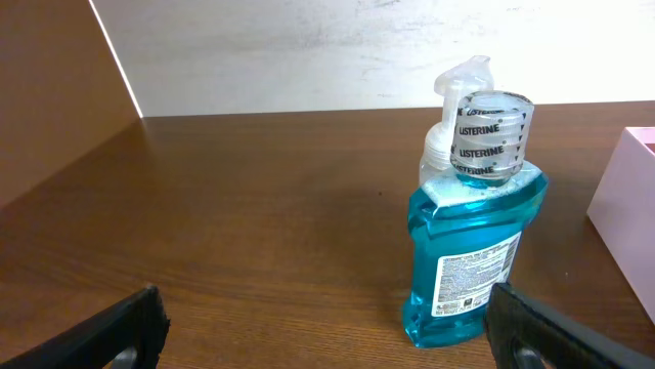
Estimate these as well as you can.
- So how far away from us is the spot at pixel (358,296) in this picture, in metres?
- About 0.273 m from the camera.
- How far is it from the spot at pixel (490,128) over to the spot at pixel (184,77), in metres?
- I'd say 0.620 m.
- Please tell me the depth of the spot at pixel (455,97) as seen from the camera. Use metres.
- Estimated at 0.198 m.
